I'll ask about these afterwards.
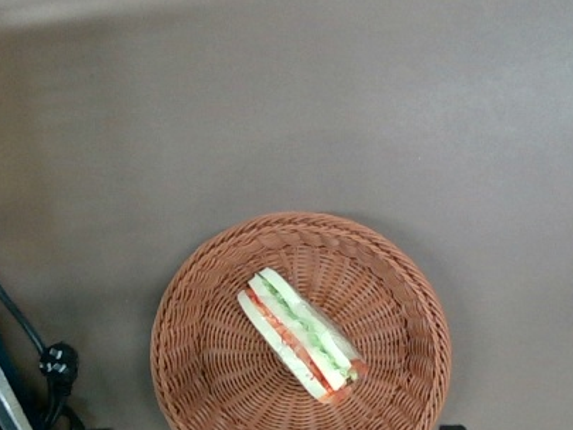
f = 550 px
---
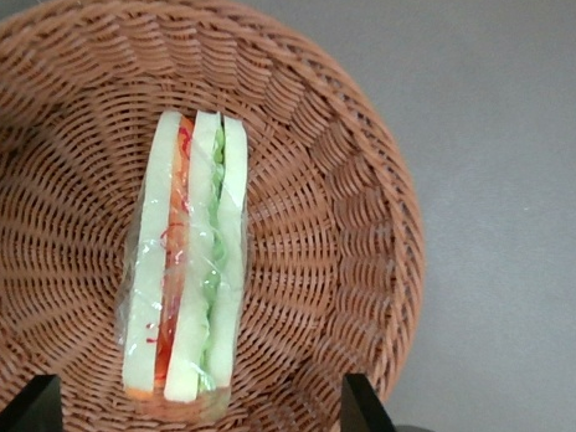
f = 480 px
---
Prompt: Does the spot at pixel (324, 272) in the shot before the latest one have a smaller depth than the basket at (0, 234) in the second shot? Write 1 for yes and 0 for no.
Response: 0

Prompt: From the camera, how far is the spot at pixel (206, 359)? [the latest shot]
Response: Around 20.8 centimetres

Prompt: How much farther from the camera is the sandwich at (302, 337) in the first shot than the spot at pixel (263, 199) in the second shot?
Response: 20.0 centimetres

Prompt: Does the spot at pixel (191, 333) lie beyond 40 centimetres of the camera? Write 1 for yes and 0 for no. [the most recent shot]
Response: 0

